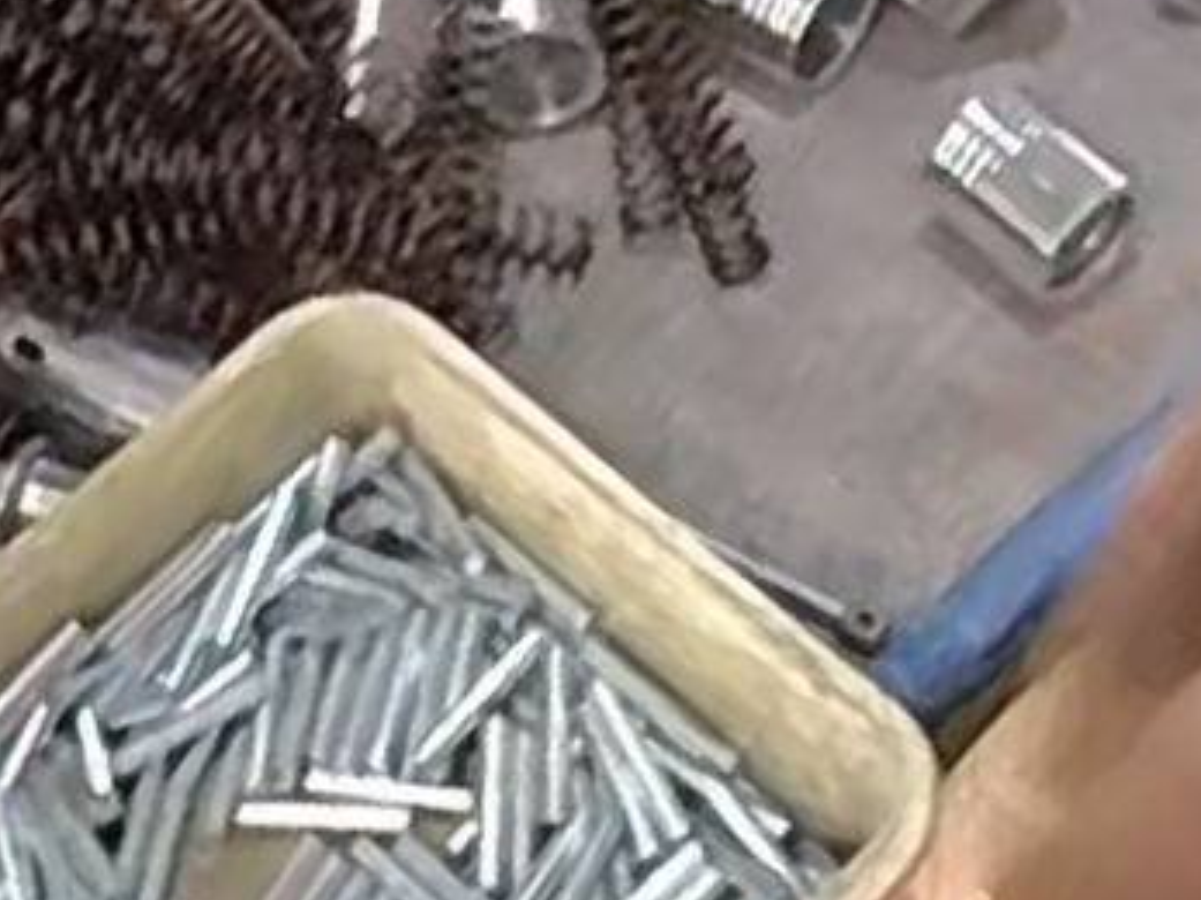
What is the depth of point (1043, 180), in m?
0.429
